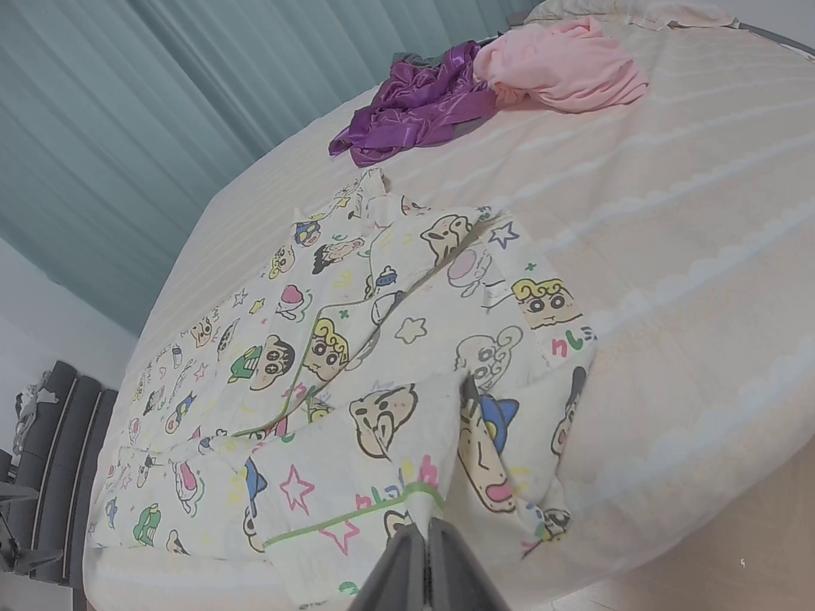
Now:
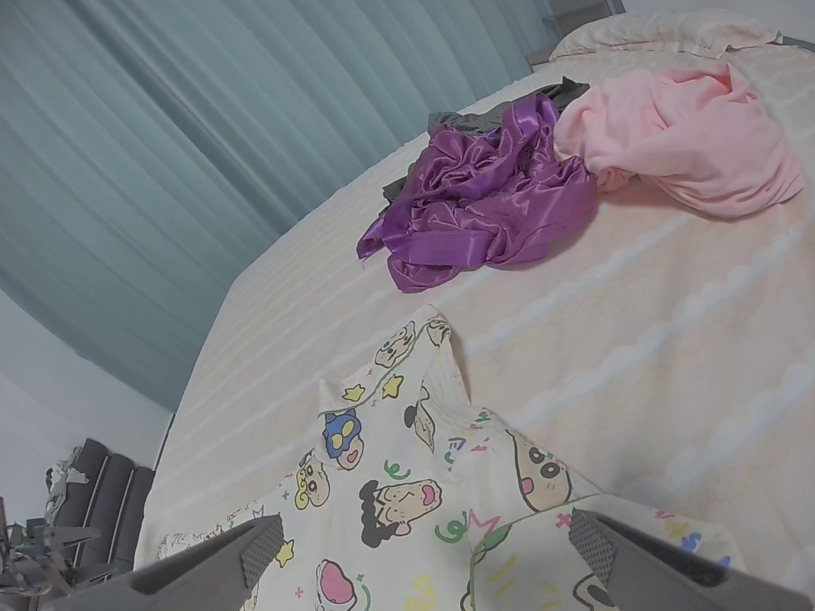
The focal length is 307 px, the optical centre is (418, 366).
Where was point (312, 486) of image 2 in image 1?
[283, 262]
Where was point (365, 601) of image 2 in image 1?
[309, 300]
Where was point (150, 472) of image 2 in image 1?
[116, 391]
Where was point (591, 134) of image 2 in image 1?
[493, 64]
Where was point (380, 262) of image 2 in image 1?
[345, 156]
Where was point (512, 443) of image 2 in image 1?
[401, 196]
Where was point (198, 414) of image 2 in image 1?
[183, 284]
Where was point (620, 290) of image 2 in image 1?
[488, 147]
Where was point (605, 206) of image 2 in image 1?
[501, 112]
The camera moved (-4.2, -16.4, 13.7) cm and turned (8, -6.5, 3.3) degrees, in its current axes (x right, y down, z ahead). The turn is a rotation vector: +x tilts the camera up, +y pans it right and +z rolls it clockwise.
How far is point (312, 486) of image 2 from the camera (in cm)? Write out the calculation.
In image 1: (283, 262)
Lens distortion: too large to triangulate
Depth by eye ~ 23.2 cm
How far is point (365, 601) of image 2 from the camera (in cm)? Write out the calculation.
In image 1: (309, 300)
Lens distortion: too large to triangulate
Depth by eye ~ 16.0 cm
